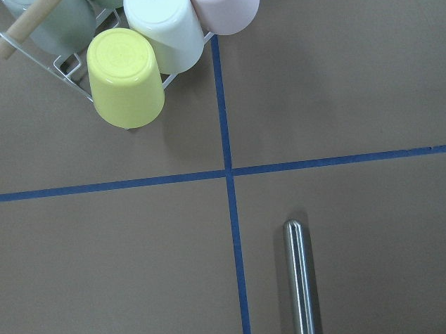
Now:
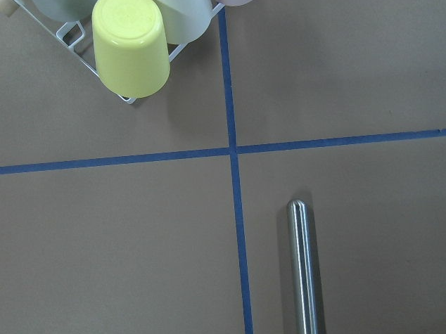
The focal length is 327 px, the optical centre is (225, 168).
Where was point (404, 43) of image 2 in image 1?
[394, 63]
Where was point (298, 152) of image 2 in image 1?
[293, 173]
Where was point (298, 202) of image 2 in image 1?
[294, 222]
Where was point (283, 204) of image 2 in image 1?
[279, 224]
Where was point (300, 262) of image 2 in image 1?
[297, 282]
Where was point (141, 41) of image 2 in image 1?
[135, 79]
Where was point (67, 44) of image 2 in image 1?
[65, 73]
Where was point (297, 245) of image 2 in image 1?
[294, 265]
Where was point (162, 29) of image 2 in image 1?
[154, 65]
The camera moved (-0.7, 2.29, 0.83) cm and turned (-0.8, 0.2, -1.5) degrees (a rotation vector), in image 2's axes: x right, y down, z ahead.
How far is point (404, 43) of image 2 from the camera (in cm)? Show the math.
In image 1: (394, 63)
Lens distortion: small
Corrected for the turn = (394, 63) rotated by (0.8, -0.2, 1.5) degrees = (396, 63)
Shift in y = 63 - 43 = 20 px
Pixels from centre = 63 - 168 = -105 px
Depth = (focal length × move down - pixels from centre × move ahead) / shift = (327 × 2.29 - (-105) × 0.83) / 20 = (748.83 - (-87.15)) / 20 = 835.98 / 20 = 41.8 cm
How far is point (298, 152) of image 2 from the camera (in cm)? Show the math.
In image 1: (293, 173)
Lens distortion: small
Corrected for the turn = (293, 173) rotated by (0.8, -0.2, 1.5) degrees = (292, 170)
Shift in y = 170 - 152 = 18 px
Pixels from centre = 170 - 168 = 2 px
Depth = (focal length × move down - pixels from centre × move ahead) / shift = (327 × 2.29 - 2 × 0.83) / 18 = (748.83 - 1.66) / 18 = 747.17 / 18 = 41.5 cm
